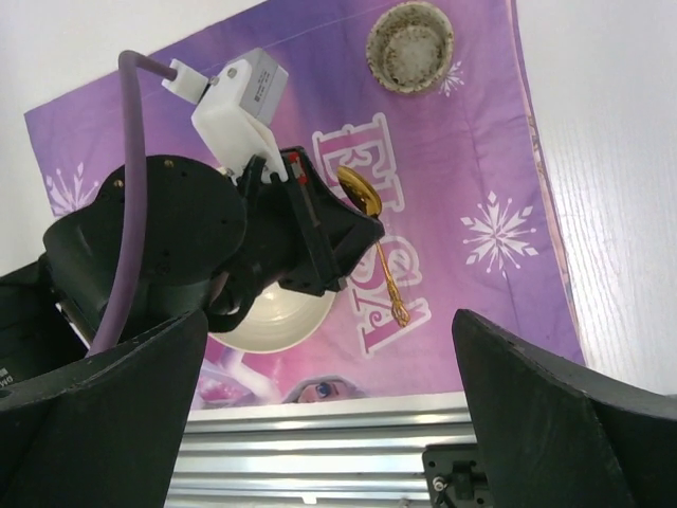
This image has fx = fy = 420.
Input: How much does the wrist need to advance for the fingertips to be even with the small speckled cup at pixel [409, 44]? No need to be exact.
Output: 30 centimetres
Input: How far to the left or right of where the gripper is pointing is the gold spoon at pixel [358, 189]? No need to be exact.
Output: 2 centimetres to the right
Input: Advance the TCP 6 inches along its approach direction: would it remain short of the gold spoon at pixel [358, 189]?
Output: yes
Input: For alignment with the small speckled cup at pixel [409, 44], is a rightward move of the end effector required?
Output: yes
